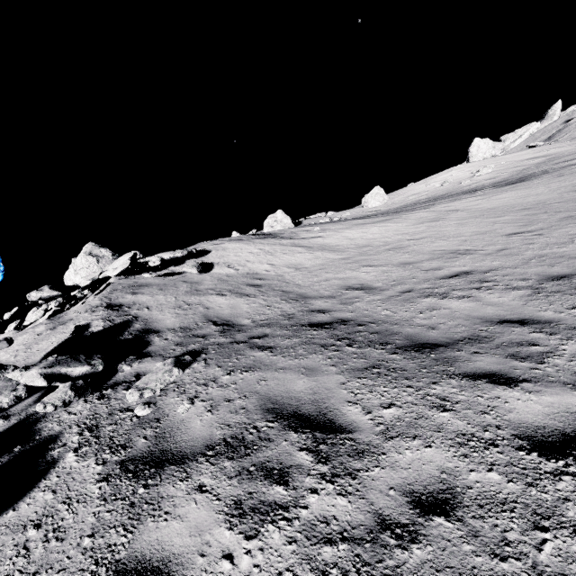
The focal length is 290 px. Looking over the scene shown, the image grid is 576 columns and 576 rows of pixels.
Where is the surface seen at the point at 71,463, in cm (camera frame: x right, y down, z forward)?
(-259, 209, 344)

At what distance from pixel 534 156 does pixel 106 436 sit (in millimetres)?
44482

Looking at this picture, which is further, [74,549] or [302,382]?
[302,382]

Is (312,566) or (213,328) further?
(213,328)

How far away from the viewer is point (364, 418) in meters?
3.36

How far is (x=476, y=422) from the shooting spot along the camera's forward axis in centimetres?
307

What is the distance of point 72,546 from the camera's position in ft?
8.36

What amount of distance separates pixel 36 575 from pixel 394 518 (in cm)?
299

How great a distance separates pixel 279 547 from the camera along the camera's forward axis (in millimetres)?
2289

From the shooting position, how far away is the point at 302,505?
101 inches

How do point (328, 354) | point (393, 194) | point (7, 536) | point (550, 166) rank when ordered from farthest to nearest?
point (393, 194) → point (550, 166) → point (328, 354) → point (7, 536)

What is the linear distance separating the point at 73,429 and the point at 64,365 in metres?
1.41

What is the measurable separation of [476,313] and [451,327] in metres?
0.72

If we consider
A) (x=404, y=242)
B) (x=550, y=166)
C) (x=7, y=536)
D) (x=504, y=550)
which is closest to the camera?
(x=504, y=550)

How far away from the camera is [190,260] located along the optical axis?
579 inches

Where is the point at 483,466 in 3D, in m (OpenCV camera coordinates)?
(1.79, 1.63, 2.63)

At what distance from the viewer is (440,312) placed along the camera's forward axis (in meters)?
6.03

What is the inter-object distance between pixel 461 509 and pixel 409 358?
7.51 ft

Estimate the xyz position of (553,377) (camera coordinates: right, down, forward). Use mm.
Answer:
(3291, 1112, 3576)

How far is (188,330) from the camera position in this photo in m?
6.89

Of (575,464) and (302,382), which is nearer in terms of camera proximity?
(575,464)

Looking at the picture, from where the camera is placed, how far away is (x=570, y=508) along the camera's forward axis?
7.31 ft

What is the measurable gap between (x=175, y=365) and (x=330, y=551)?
3.65m
